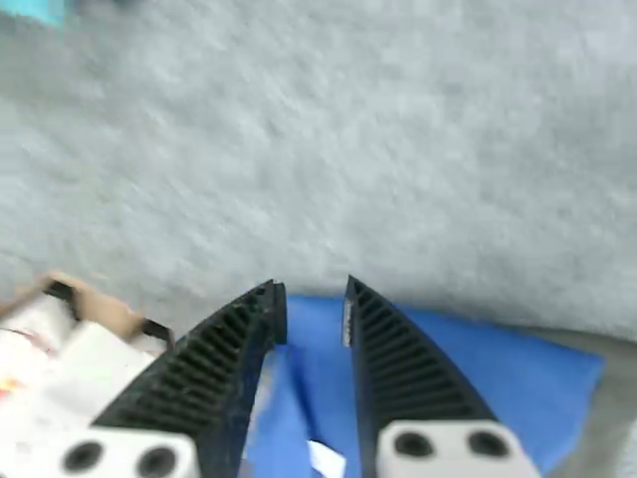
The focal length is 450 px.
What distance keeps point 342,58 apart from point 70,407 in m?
0.196

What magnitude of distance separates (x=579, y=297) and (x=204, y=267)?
181 mm

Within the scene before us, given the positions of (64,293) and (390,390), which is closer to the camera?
(390,390)

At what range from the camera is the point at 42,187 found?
0.215m

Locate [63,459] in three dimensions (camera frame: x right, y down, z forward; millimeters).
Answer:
(-40, 37, 73)

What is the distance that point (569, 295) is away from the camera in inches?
8.44

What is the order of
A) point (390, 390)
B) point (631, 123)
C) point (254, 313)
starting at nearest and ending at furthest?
point (390, 390), point (254, 313), point (631, 123)

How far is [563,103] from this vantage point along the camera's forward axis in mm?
175

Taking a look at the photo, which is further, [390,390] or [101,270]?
[101,270]

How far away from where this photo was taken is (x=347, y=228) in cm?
20.9

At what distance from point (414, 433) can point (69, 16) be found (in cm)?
19.1

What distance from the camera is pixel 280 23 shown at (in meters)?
0.171

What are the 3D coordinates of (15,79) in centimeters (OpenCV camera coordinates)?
(-12.6, -6.5, 19.1)

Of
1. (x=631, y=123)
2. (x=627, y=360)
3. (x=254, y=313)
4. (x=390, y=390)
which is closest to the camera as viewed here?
(x=390, y=390)

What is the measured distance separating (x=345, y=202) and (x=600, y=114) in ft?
0.346

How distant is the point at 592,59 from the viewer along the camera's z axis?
6.56 inches

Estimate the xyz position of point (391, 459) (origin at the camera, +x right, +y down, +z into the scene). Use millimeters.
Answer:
(13, 37, 74)

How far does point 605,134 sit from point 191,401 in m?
0.181

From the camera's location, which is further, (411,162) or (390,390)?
(411,162)

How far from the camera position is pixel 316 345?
22.0 centimetres

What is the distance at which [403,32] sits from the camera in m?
0.168

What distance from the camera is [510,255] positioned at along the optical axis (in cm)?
20.7

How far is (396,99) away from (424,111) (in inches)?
0.48
